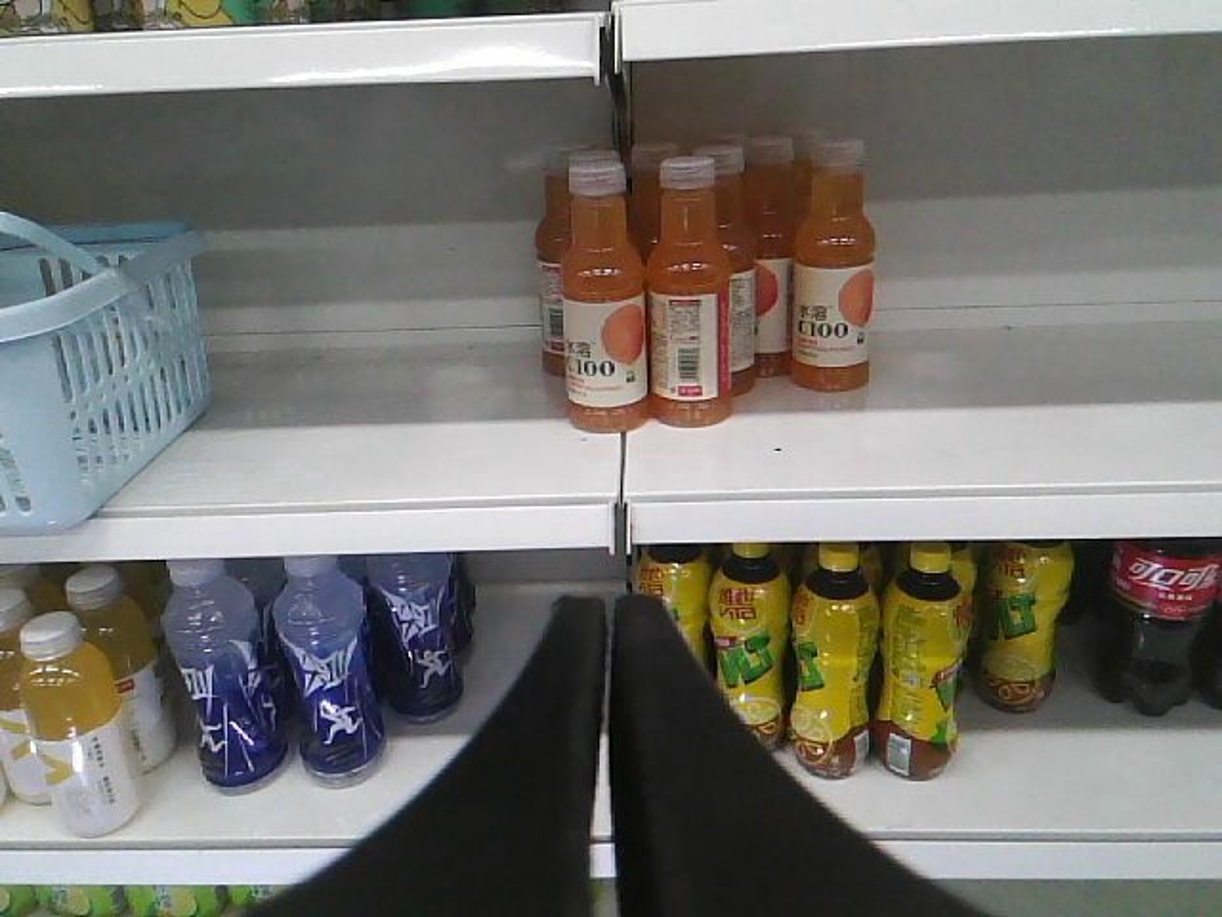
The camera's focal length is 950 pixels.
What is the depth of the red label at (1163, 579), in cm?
84.3
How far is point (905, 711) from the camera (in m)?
0.77
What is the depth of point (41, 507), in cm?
60.8
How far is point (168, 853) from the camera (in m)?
0.77
